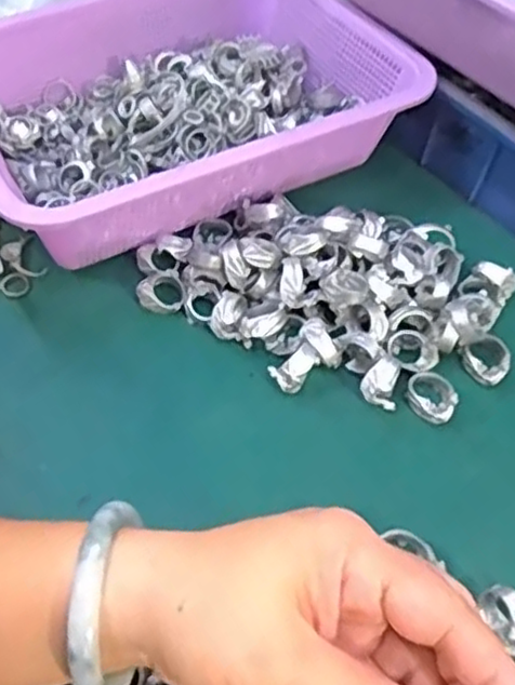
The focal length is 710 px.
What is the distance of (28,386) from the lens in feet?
1.335

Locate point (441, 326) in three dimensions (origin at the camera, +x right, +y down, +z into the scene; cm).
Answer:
(10.4, -1.0, 42.8)

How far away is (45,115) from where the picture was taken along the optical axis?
0.513m

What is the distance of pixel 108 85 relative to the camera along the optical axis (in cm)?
53.8

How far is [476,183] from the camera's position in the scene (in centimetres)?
50.3

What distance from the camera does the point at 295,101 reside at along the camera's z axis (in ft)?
1.745

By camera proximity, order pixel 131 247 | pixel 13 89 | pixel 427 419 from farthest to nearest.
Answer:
pixel 13 89
pixel 131 247
pixel 427 419

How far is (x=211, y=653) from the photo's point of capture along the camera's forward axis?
0.220 metres

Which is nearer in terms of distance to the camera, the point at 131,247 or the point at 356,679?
the point at 356,679

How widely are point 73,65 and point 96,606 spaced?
43.1 cm

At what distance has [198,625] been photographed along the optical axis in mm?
224

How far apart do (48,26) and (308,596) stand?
443 millimetres

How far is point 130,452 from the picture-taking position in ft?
1.305

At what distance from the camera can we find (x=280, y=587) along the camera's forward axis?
0.739ft

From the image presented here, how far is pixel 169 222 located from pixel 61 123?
132mm

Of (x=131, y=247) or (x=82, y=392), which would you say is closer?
(x=82, y=392)

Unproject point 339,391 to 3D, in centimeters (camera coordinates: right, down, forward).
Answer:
(4.5, 2.7, 41.7)

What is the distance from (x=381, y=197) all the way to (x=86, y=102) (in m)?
0.233

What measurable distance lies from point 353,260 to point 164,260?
0.118m

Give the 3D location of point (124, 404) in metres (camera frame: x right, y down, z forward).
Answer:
(-0.077, 0.036, 0.412)

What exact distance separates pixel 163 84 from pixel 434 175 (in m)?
0.209

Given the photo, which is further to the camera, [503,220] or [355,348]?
[503,220]

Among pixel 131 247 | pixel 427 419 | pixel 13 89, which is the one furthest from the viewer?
pixel 13 89
